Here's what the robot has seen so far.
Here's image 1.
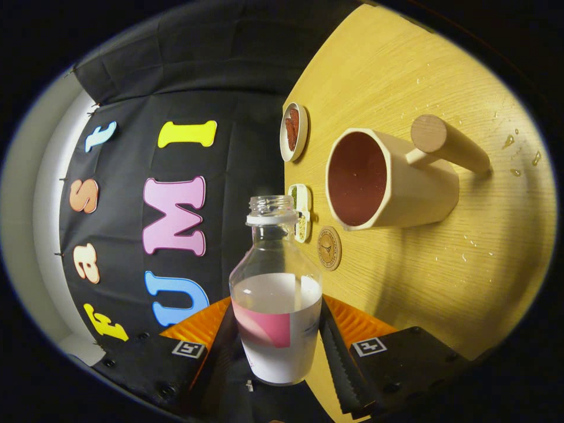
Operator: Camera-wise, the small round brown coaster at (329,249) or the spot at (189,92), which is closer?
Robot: small round brown coaster at (329,249)
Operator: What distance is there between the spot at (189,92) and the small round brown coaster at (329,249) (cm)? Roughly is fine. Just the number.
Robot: 111
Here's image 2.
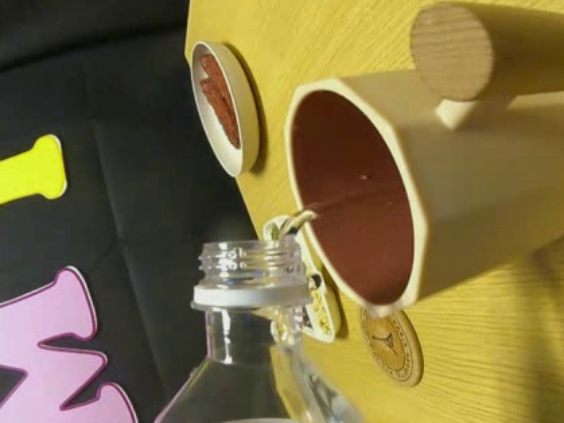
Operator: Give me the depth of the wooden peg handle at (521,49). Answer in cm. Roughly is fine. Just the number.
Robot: 8
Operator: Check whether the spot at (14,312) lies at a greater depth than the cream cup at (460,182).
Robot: Yep
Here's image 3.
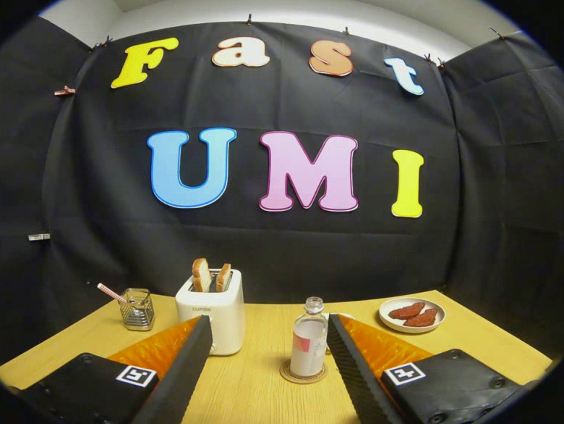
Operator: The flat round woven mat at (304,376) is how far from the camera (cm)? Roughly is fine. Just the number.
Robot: 31
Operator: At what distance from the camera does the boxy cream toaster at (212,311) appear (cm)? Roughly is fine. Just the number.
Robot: 36
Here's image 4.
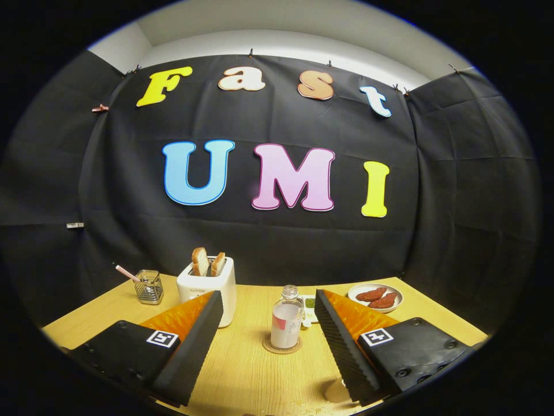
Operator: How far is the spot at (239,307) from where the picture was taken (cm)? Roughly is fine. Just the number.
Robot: 46
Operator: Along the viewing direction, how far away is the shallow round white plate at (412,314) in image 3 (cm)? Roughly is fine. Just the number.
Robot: 52
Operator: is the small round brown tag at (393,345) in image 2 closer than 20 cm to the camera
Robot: Nope
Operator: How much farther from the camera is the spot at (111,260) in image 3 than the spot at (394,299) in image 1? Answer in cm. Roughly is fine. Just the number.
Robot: 47
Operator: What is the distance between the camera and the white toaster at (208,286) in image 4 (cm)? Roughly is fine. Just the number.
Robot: 34
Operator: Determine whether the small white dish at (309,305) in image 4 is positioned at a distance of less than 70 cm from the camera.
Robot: Yep
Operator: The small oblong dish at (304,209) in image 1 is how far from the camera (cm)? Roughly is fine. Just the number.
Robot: 47
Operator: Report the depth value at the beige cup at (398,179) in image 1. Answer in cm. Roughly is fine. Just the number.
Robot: 10
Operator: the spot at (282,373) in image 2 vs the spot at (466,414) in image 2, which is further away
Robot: spot at (466,414) in image 2
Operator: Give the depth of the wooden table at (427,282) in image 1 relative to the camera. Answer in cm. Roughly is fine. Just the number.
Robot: 16
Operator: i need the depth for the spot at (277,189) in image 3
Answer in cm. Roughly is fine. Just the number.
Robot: 74
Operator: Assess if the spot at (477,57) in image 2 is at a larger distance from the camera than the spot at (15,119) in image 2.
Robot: Nope
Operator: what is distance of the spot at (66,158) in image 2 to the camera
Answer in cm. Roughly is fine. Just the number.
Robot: 81
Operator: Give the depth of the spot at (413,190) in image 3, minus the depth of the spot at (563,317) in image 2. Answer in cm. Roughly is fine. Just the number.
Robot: 64
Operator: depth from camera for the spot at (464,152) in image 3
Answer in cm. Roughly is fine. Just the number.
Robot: 88
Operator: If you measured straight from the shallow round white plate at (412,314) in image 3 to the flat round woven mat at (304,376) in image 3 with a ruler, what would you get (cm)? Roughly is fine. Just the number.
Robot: 37
